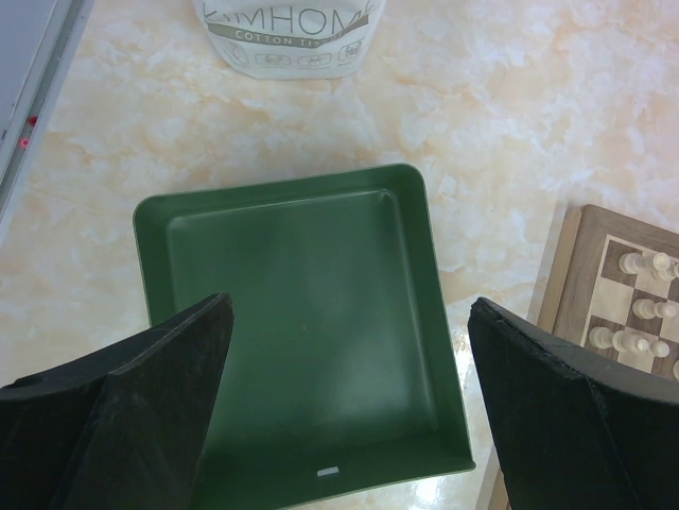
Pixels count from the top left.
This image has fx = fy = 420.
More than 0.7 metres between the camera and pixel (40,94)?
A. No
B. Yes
A
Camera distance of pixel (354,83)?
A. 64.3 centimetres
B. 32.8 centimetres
B
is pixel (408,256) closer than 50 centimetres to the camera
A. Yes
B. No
A
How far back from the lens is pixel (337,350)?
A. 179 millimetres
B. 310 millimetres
B
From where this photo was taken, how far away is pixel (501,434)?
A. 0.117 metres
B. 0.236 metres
A
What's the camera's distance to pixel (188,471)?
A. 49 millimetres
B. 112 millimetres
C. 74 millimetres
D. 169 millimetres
B
